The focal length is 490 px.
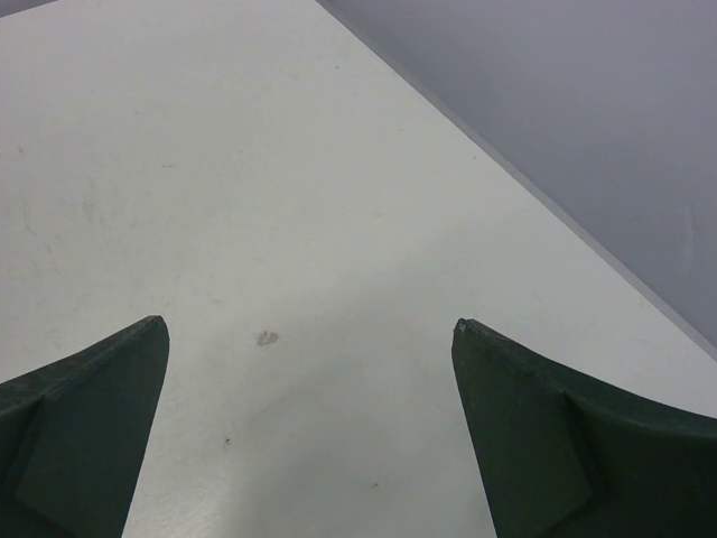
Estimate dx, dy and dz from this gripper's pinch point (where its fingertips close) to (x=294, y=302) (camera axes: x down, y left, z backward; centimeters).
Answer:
(0.0, 2.0, -10.9)

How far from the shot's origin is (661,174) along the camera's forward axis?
0.259 metres

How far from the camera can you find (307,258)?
0.273 metres

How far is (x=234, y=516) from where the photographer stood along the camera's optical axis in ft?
0.658

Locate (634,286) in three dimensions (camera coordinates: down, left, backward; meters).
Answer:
(0.010, -0.153, -0.282)

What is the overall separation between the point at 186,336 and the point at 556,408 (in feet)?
0.652

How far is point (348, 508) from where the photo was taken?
20.5 cm

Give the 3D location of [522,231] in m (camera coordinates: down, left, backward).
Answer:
(-0.022, -0.094, -0.289)

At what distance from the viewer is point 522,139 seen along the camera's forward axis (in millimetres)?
328

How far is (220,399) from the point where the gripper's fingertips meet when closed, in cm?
10.4

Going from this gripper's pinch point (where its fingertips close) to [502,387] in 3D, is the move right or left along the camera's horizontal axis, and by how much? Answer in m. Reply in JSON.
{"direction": "right", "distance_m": 0.048}

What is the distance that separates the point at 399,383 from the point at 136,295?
147 millimetres

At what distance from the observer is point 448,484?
213 millimetres

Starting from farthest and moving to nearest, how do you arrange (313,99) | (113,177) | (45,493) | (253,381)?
(313,99)
(113,177)
(253,381)
(45,493)

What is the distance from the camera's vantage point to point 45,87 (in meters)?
0.346

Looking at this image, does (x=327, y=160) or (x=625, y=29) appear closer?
(x=625, y=29)

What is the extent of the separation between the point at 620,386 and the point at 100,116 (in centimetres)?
36.1

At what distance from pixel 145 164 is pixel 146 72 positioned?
0.329 ft

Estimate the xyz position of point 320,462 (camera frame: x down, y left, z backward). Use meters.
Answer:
(0.086, 0.017, -0.215)

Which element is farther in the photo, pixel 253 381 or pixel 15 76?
pixel 15 76

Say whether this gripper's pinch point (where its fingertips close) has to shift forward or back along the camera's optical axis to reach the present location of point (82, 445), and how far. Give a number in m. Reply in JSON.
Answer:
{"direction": "back", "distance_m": 0.058}

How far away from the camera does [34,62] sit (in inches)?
14.22

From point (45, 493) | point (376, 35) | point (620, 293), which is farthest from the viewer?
point (376, 35)

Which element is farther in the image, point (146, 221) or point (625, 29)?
point (146, 221)

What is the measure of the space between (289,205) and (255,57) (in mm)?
154

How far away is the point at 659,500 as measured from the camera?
2.49 inches

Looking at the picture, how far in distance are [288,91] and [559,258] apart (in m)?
0.217
